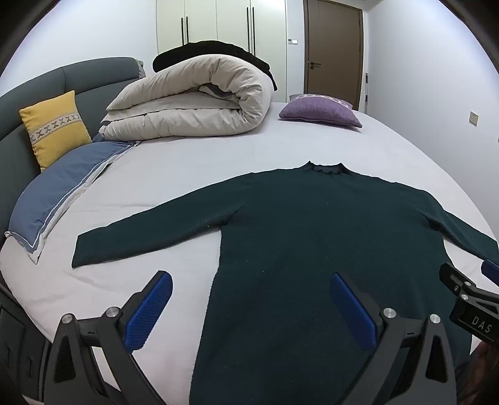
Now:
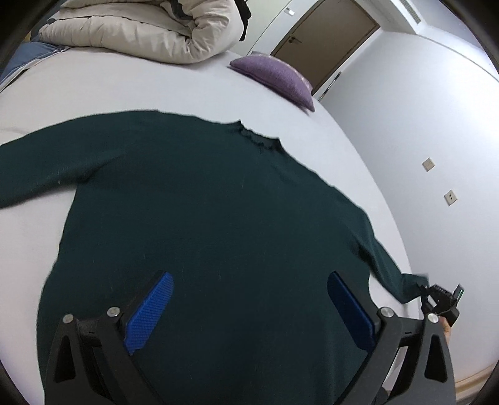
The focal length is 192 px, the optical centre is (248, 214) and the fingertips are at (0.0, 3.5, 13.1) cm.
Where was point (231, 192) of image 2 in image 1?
[320, 209]
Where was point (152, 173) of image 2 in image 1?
[267, 211]
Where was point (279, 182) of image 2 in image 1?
[351, 194]
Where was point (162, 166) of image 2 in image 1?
[272, 205]
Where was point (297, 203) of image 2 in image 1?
[367, 204]
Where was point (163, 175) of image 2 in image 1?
[275, 211]
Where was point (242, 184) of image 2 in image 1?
[326, 202]
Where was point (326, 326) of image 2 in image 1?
[409, 283]
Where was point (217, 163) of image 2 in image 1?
[306, 194]
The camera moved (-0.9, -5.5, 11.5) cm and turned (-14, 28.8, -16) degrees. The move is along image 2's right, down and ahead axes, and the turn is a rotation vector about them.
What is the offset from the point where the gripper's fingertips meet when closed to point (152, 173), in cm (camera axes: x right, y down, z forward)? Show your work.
In image 1: (267, 211)
Lens distortion: too large to triangulate
Depth by eye ≈ 19.2 cm
Right of the camera ≈ -10.9 cm
Down from the camera ≈ -4.7 cm
From the fingertips = (right, down, depth) - fingertips = (-10.9, -4.7, 19.2) - (0.0, 3.5, 13.1) = (-10.9, -8.2, 6.1) cm
If I closed now, would that point be between the fingertips? no
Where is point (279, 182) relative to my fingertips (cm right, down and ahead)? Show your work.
In image 1: (351, 194)
Lens distortion: too large to triangulate
Depth by eye ≈ 30.6 cm
Right of the camera ≈ 5.1 cm
Down from the camera ≈ -5.2 cm
From the fingertips = (right, down, depth) - fingertips = (5.1, -5.2, 30.6) - (0.0, 3.5, 13.1) = (5.1, -8.7, 17.5) cm
If I closed now, would that point be between the fingertips? no
